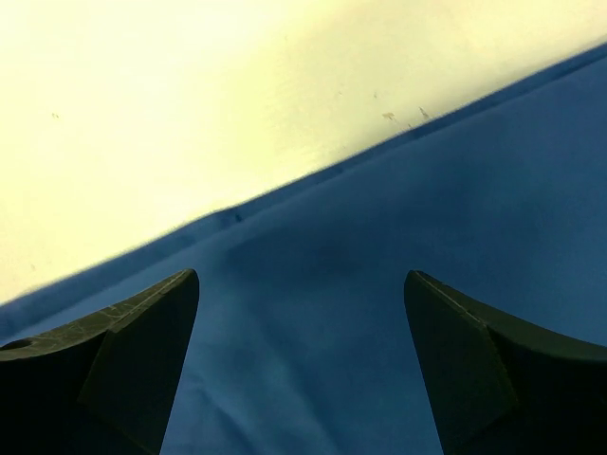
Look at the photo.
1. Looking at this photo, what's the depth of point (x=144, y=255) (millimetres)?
201
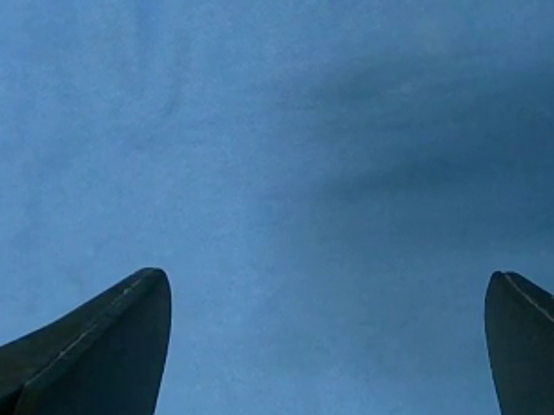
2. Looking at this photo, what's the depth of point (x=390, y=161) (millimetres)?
183
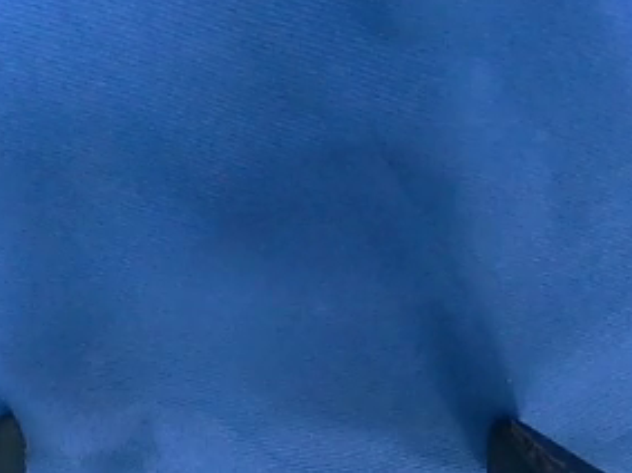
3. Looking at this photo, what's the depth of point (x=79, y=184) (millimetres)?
129
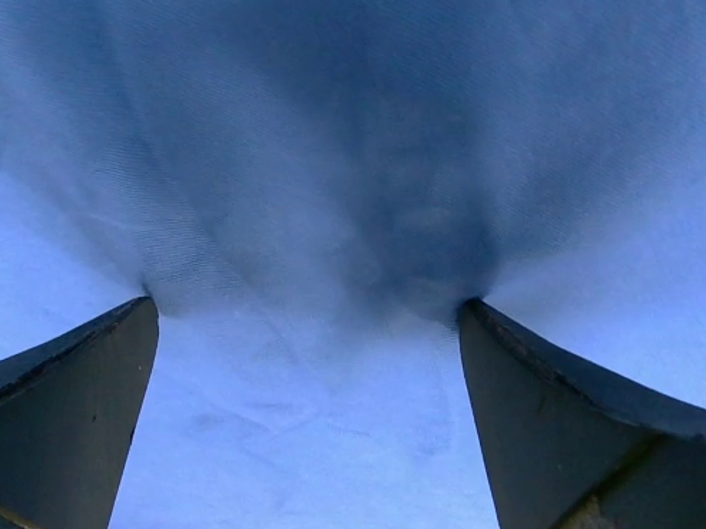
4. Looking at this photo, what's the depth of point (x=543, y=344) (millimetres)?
110
